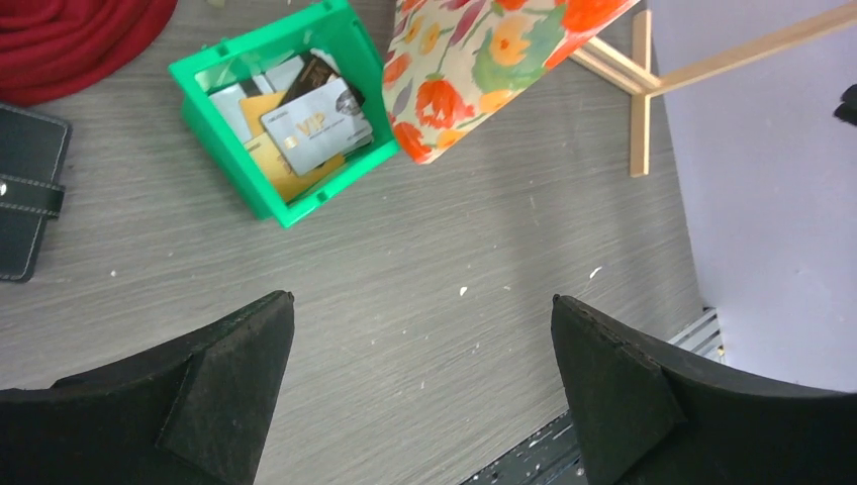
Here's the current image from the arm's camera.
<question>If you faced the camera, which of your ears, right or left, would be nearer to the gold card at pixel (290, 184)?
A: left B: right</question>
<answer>B</answer>
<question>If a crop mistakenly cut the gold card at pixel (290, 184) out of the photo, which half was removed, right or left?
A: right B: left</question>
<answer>B</answer>
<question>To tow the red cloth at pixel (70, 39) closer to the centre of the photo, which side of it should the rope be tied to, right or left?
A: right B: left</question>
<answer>A</answer>
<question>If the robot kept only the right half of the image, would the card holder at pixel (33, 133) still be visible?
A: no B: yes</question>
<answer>A</answer>
